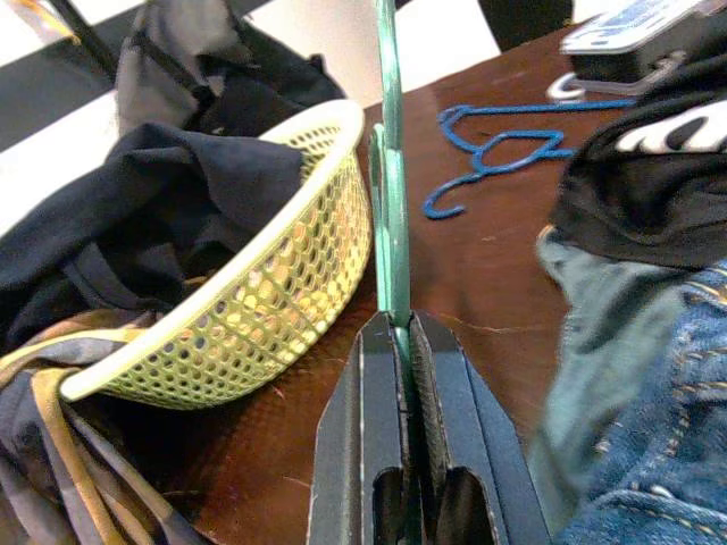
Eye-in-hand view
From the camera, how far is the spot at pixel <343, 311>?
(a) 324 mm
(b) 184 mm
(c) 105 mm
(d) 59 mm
(a) 324 mm

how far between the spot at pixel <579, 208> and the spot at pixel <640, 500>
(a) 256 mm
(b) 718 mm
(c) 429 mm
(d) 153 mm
(d) 153 mm

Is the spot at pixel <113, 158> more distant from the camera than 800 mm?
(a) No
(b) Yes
(a) No

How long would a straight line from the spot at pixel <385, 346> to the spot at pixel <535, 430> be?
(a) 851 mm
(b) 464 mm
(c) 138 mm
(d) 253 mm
(c) 138 mm

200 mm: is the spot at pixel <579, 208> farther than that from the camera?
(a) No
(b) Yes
(b) Yes

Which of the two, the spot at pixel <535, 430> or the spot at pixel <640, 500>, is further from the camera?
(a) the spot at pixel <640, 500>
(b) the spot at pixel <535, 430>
(b) the spot at pixel <535, 430>

